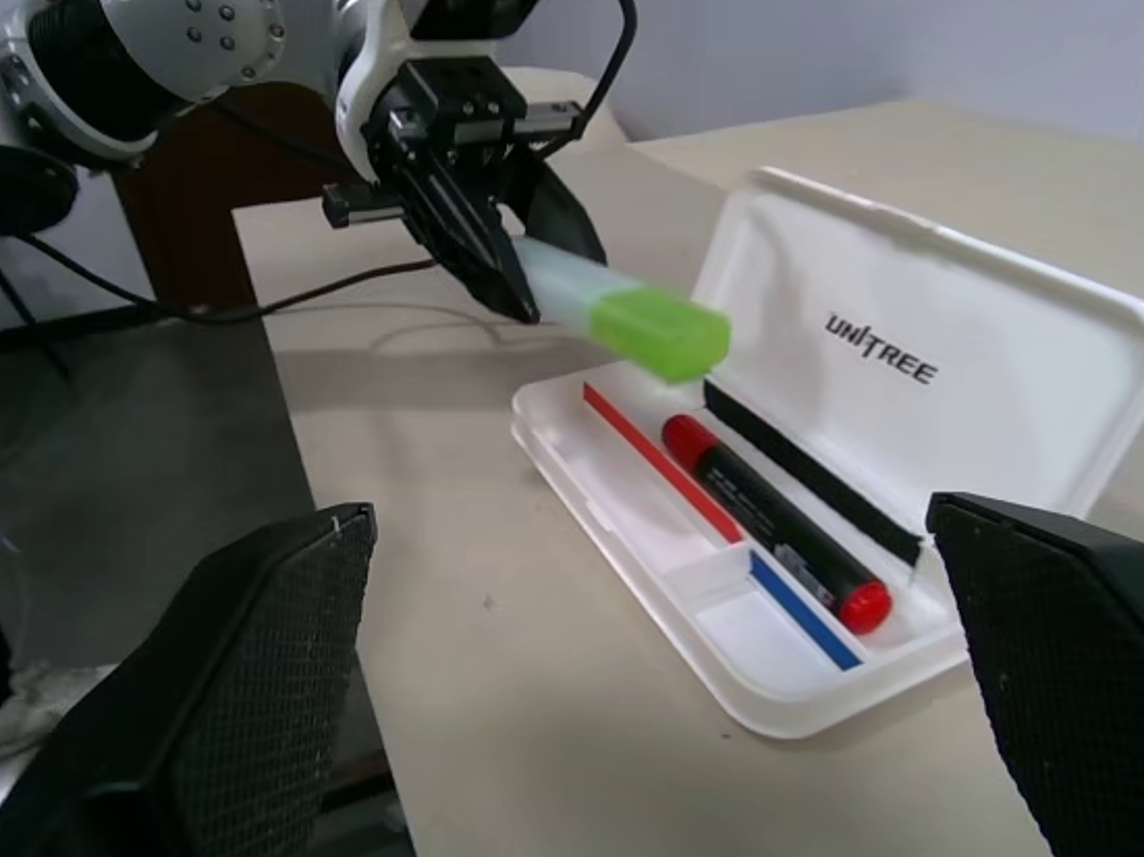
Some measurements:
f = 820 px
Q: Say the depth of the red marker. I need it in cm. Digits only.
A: 27.8
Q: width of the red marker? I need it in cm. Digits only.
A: 1.8
